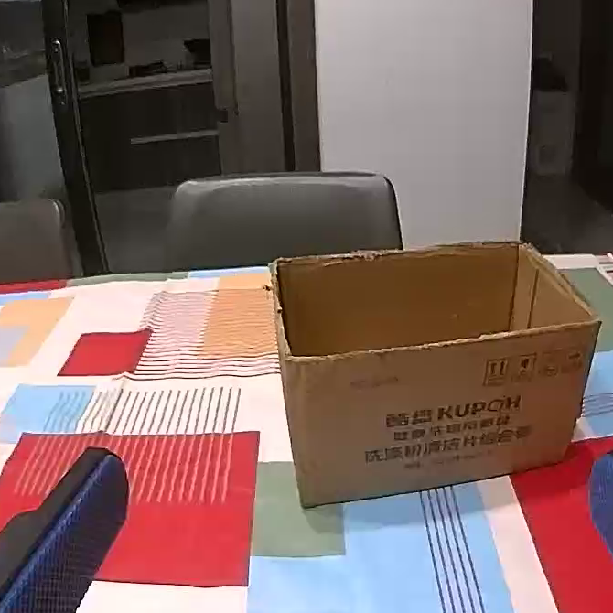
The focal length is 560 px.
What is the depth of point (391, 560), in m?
0.381
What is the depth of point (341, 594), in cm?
35.4
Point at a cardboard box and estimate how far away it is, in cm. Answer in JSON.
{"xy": [428, 366], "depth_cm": 37.1}
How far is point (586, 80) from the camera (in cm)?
323.3
